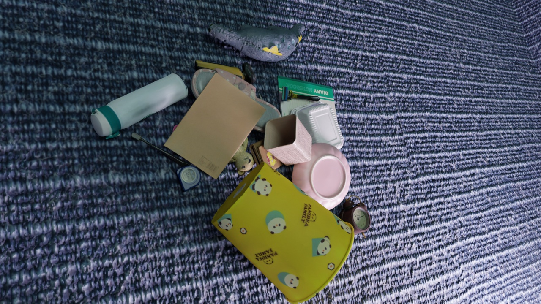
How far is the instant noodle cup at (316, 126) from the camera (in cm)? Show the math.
Opposite edges: (307, 104), (339, 149)
Physical size across the view ≈ 16.1 cm
Size in pixels = √((339 − 307)² + (149 − 104)²) = 55 px
Focal length ≈ 390 px
Distance = focal length × physical size ÷ size in pixels = 390 × 16.1 ÷ 55 = 114.2 cm
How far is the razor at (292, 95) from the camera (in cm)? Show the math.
Opposite edges: (281, 97), (319, 97)
Physical size across the view ≈ 11.3 cm
Size in pixels = 319 − 281 = 38 px
Distance = focal length × physical size ÷ size in pixels = 390 × 11.3 ÷ 38 = 116.0 cm
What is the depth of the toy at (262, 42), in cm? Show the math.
Opposite edges: (209, 32), (303, 32)
Physical size across the view ≈ 27.3 cm
Size in pixels = 303 − 209 = 94 px
Distance = focal length × physical size ÷ size in pixels = 390 × 27.3 ÷ 94 = 113.3 cm
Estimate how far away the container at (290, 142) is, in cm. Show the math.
Opposite edges: (289, 114), (288, 165)
Physical size across the view ≈ 13.1 cm
Size in pixels = √((289 − 288)² + (165 − 114)²) = 51 px
Distance = focal length × physical size ÷ size in pixels = 390 × 13.1 ÷ 51 = 100.2 cm
